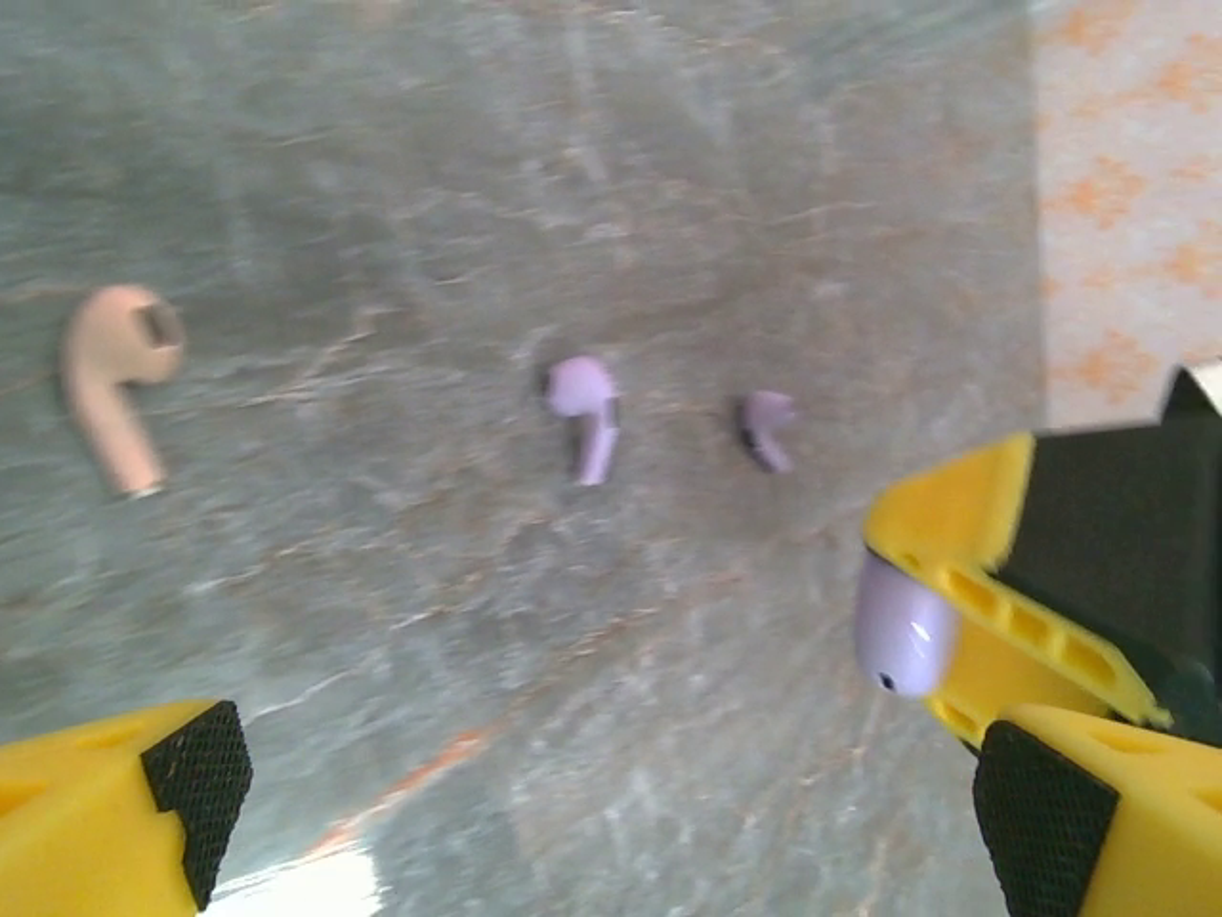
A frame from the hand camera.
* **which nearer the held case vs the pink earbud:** the pink earbud
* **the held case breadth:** 23 millimeters
